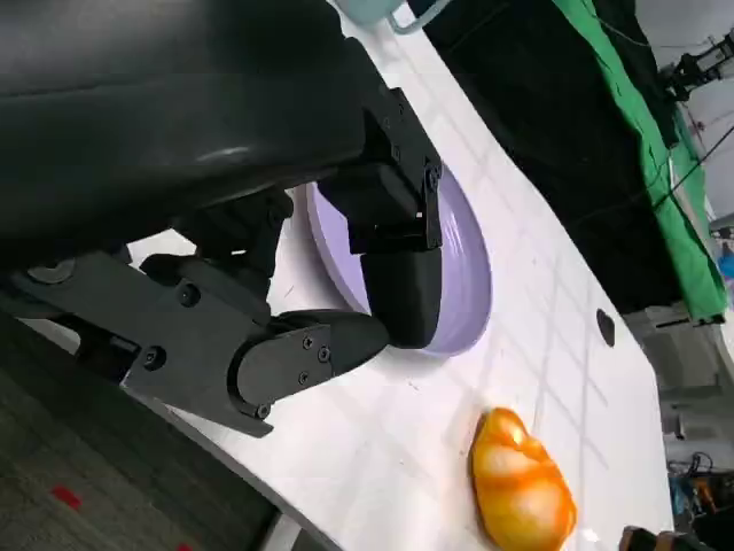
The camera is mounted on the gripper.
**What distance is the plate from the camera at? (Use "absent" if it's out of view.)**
~41.5 cm

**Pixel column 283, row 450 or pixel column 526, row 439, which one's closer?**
pixel column 283, row 450

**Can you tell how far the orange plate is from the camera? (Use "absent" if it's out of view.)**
absent

